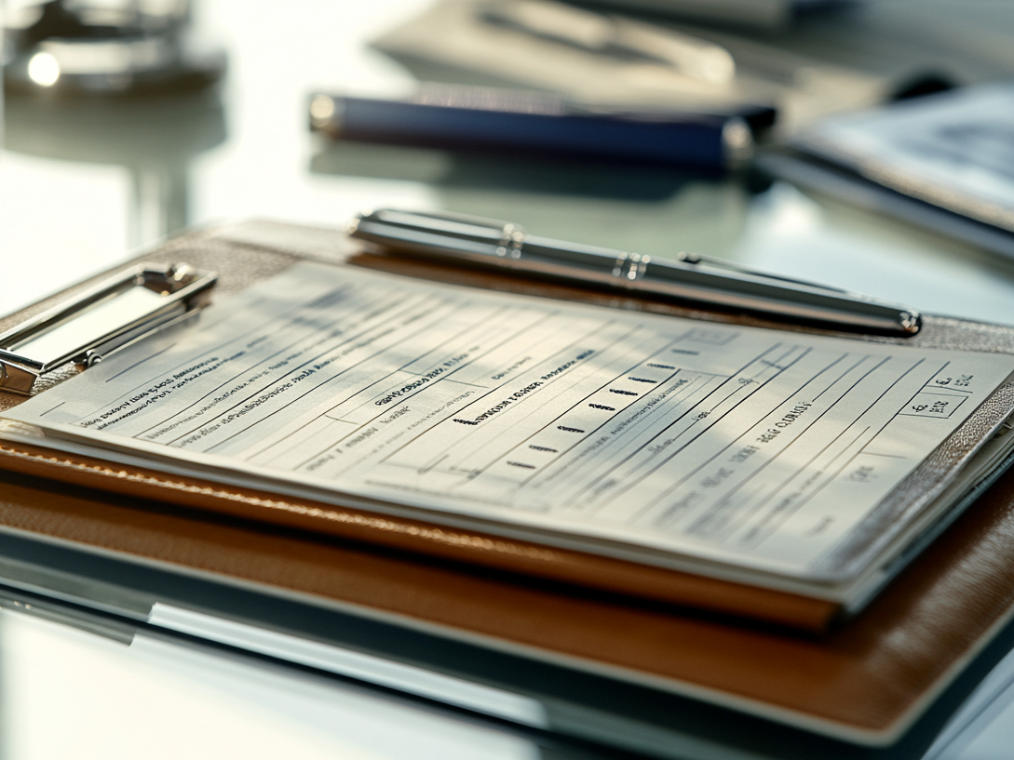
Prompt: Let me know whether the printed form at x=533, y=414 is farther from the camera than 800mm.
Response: no

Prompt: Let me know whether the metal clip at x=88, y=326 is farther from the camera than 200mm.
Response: yes

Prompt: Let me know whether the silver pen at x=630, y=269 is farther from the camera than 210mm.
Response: yes

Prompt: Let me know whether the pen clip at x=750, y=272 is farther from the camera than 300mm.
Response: yes

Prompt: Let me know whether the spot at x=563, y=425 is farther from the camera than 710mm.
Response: no

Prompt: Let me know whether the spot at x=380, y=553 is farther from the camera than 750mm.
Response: no

